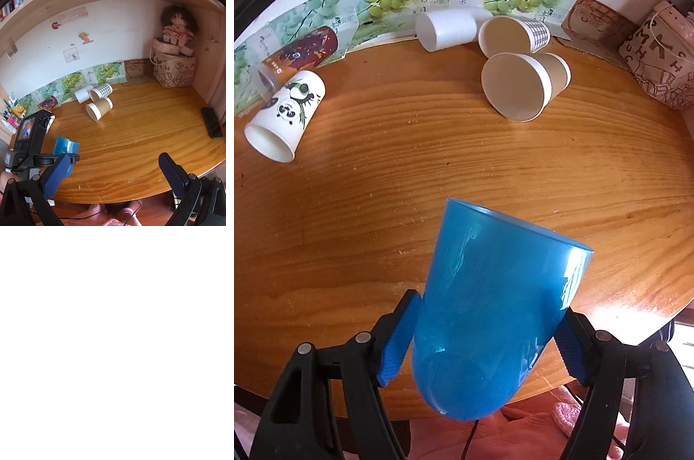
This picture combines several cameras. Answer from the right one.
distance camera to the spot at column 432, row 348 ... 77 millimeters
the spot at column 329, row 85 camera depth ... 193 millimeters
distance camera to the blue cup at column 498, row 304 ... 67 millimeters
